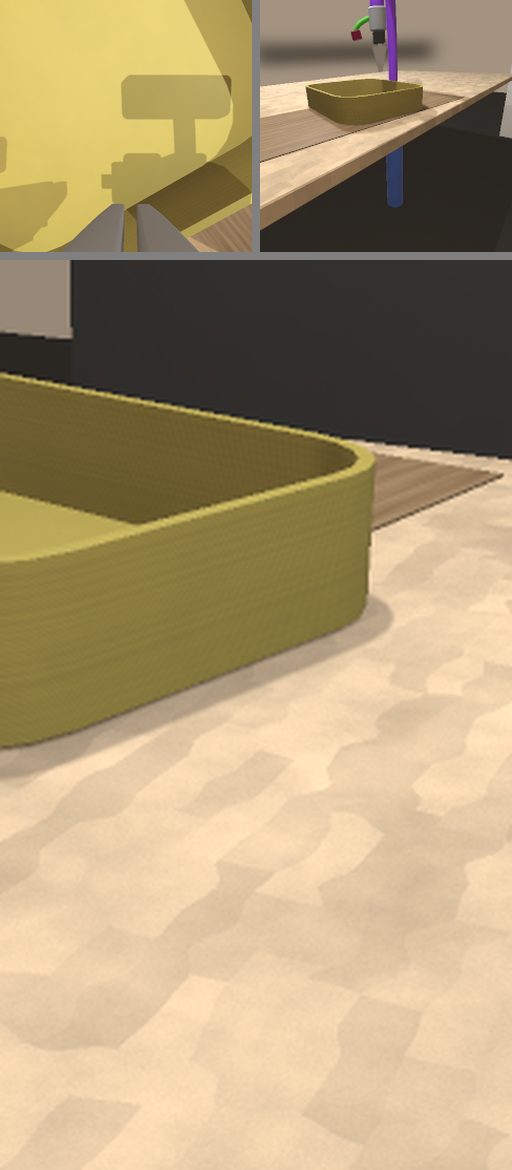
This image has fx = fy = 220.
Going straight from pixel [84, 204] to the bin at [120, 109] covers 10 centimeters.
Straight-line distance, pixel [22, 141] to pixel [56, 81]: 6 centimeters.
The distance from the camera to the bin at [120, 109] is 19 centimeters.
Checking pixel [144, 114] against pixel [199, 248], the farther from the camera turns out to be pixel [199, 248].
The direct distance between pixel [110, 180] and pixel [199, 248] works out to 12 centimeters.
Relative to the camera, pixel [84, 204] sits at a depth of 21 centimeters.
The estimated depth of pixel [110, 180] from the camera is 20 centimeters.
